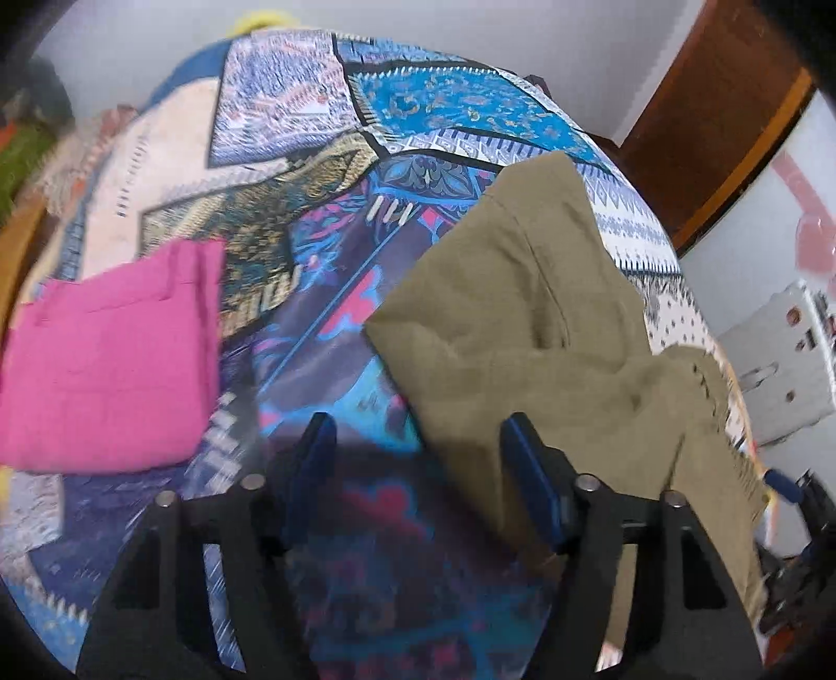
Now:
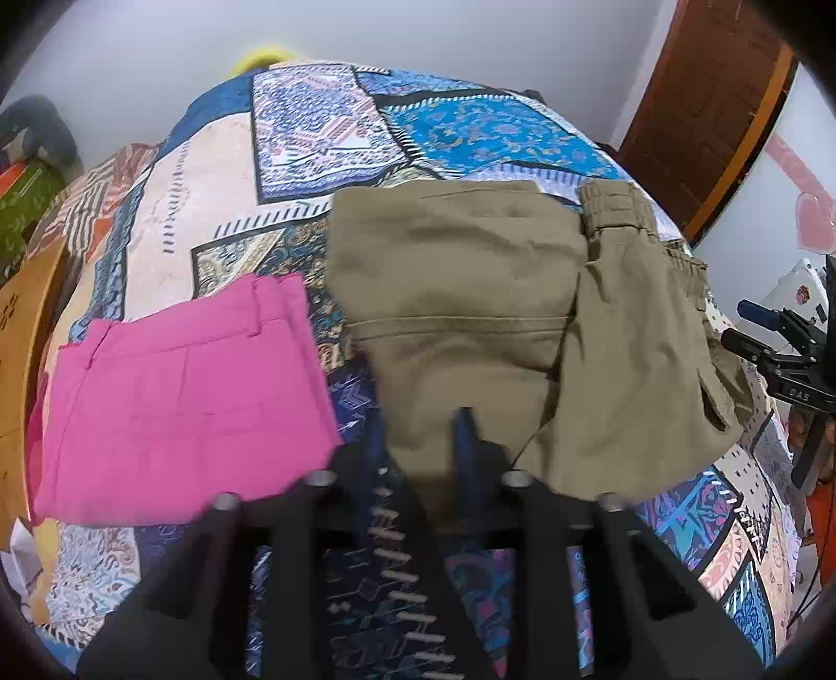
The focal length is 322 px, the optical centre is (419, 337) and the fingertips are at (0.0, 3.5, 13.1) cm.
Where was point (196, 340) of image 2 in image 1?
[118, 302]
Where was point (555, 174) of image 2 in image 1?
[509, 144]
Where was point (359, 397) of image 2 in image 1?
[241, 367]
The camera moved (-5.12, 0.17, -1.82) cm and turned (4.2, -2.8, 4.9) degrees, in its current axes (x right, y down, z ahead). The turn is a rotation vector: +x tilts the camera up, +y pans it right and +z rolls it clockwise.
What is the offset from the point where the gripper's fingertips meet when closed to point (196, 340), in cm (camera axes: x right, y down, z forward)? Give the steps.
Match in image 1: (118, 302)
Lens distortion: too large to triangulate
Depth ≈ 17.7 cm
Right of the camera ≈ -14.9 cm
Down from the camera ≈ 0.2 cm
Offset = (right, down, depth) - fingertips = (-14.9, 0.2, 17.7) - (0.0, 3.5, 13.1) = (-14.9, -3.3, 4.6) cm
Between the fingers? no
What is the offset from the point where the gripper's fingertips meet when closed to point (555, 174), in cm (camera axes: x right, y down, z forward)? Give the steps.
Match in image 1: (509, 144)
Lens distortion: too large to triangulate
Depth ≈ 24.2 cm
Right of the camera ≈ 12.1 cm
Down from the camera ≈ -14.5 cm
Offset = (right, down, depth) - fingertips = (12.1, -14.5, 24.2) - (0.0, 3.5, 13.1) = (12.1, -18.0, 11.1) cm
Between the fingers? no
